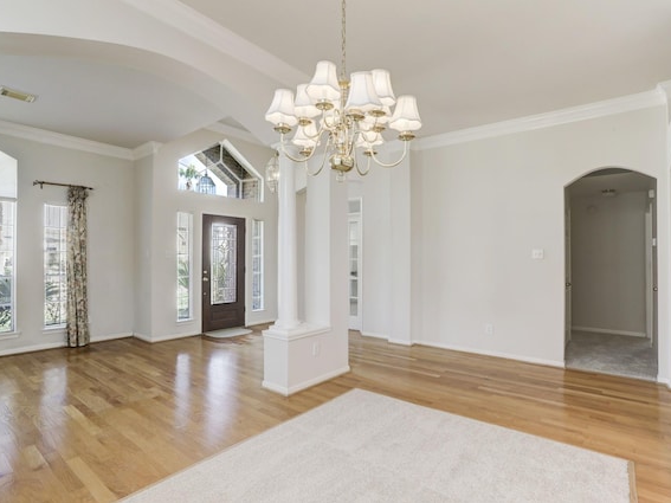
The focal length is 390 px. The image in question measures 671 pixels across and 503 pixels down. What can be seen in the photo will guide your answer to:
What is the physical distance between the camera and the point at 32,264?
5453 millimetres

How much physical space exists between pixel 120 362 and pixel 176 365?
30.9 inches

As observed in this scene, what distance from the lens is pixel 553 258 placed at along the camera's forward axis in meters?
4.83

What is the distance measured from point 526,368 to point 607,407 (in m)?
1.21

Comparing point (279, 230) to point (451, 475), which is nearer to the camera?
point (451, 475)

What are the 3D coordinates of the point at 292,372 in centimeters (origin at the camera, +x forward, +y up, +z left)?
(380, -119, 42)

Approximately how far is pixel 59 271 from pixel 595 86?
737cm

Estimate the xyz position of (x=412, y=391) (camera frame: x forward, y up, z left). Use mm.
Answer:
(3908, -1406, -772)

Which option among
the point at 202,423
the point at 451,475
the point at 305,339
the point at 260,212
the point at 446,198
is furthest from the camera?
the point at 260,212

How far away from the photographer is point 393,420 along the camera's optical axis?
10.5 ft

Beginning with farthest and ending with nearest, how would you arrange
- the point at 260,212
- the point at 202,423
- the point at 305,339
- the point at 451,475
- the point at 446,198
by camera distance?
the point at 260,212 → the point at 446,198 → the point at 305,339 → the point at 202,423 → the point at 451,475

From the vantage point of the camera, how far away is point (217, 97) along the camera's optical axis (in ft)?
11.6

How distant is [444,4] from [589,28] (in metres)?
1.25

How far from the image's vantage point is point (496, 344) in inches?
206

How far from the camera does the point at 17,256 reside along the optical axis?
530 centimetres

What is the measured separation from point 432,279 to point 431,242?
1.85 feet

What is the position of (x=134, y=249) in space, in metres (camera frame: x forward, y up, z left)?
(6.53, 0.04, 3.45)

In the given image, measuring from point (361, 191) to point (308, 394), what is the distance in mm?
3868

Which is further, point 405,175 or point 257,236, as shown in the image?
point 257,236

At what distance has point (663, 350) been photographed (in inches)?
166

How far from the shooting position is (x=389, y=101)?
2178mm

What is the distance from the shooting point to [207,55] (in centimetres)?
312
